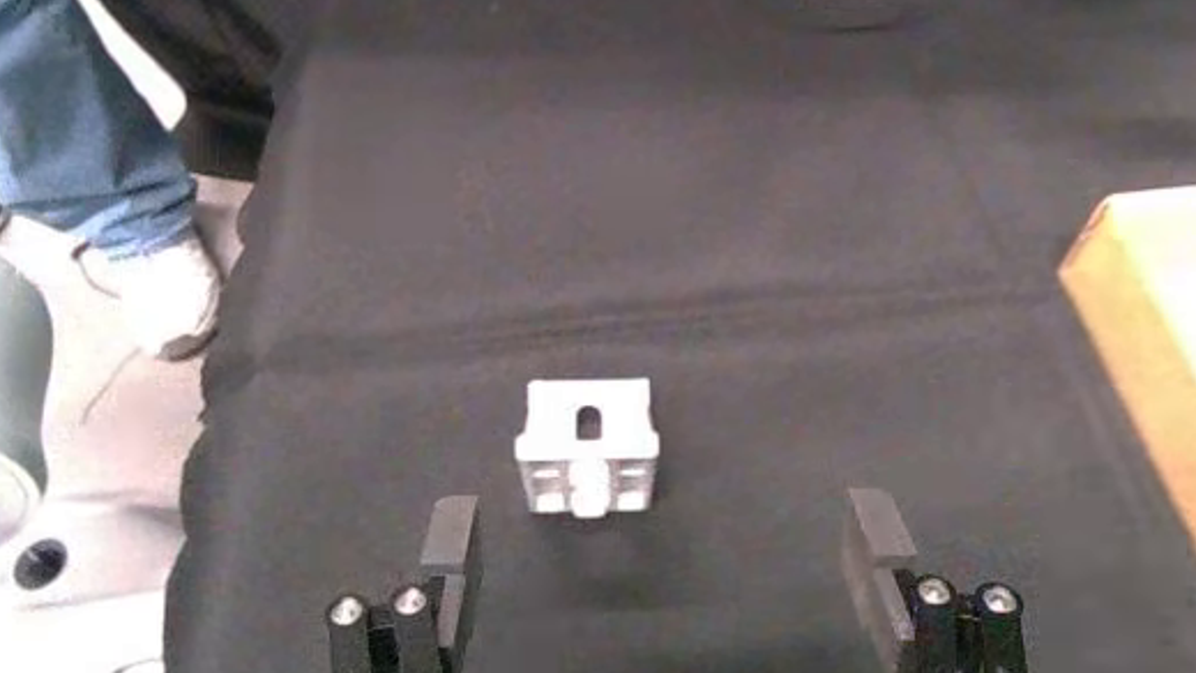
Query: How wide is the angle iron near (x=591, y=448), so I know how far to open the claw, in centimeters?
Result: I'd put it at 3.5 cm.
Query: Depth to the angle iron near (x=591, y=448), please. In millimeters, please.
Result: Approximately 226 mm.
